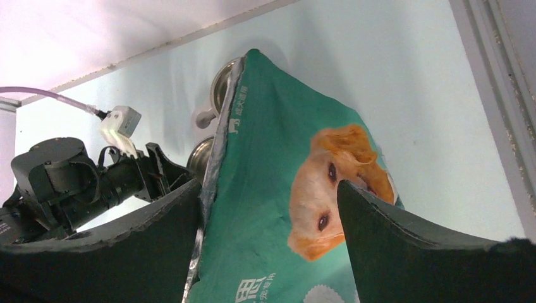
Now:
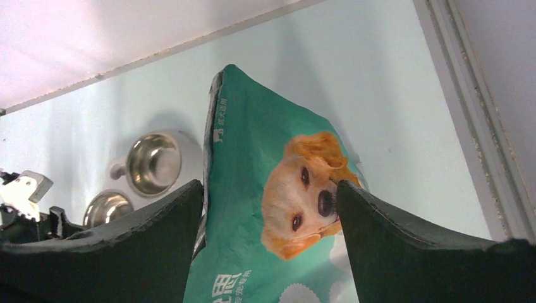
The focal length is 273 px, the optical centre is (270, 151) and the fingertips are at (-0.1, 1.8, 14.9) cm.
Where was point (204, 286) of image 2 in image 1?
[224, 291]
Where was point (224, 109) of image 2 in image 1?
[244, 98]
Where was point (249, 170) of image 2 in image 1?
[271, 166]
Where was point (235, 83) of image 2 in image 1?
[258, 70]
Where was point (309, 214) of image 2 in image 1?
[336, 213]
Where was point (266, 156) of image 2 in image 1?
[292, 151]
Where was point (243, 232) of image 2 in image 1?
[269, 236]
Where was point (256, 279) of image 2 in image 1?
[281, 282]
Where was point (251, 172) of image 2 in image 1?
[274, 169]
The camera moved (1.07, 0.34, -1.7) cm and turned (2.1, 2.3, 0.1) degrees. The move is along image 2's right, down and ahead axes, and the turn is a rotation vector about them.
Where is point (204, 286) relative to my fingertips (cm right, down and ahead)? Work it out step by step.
Same point in image 1: (224, 291)
Lens distortion: small
Corrected for the turn = (224, 291) rotated by (-2.1, -2.3, -0.1) degrees = (212, 305)
Disparity in y = 305 - 286 = 19 px
Pixels from centre = 305 - 151 = 154 px
Depth = (focal length * move down - pixels from centre * move ahead) / disparity = (273 * 0.34 - 154 * (-1.7)) / 19 = (92.82 - (-261.8)) / 19 = 354.62 / 19 = 18.7 cm
Right of the camera = (x - centre x) * depth / focal length = (204 - 270) * 18.7 / 273 = -4.5 cm
Down from the camera = (y - centre y) * depth / focal length = (286 - 151) * 18.7 / 273 = 9.2 cm
From the fingertips = (right, down, depth) - fingertips = (-4.5, 9.2, 18.7) - (-0.1, 1.8, 14.9) = (-4.4, 7.4, 3.8) cm
Would closing now pinch that exact spot? no
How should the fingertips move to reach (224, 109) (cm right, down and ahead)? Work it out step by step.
Same point in image 1: (244, 98)
Lens distortion: small
Corrected for the turn = (244, 98) rotated by (-2.1, -2.3, -0.1) degrees = (233, 108)
Disparity in x = 233 - 224 = 9 px, too small to triangulate
Depth: about 17.6 cm
Right of the camera = (x - centre x) * depth / focal length = (224 - 270) * 17.6 / 273 = -3.0 cm
Down from the camera = (y - centre y) * depth / focal length = (109 - 151) * 17.6 / 273 = -2.7 cm
From the fingertips = (right, down, depth) - fingertips = (-3.0, -2.7, 17.6) - (-0.1, 1.8, 14.9) = (-2.9, -4.5, 2.7) cm
Would closing now pinch that exact spot? no
